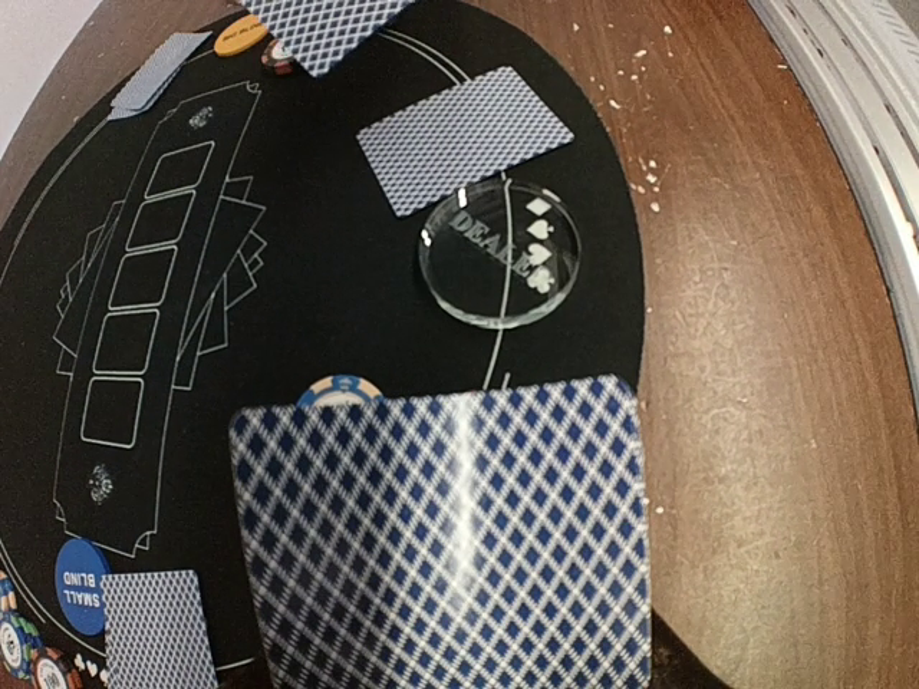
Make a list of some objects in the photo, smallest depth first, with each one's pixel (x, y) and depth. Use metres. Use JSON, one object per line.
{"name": "poker chip", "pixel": [338, 389], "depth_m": 0.165}
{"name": "black poker mat", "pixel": [193, 260], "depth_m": 0.207}
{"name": "poker chip", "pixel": [276, 59], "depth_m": 0.234}
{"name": "poker chip", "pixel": [247, 32], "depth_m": 0.263}

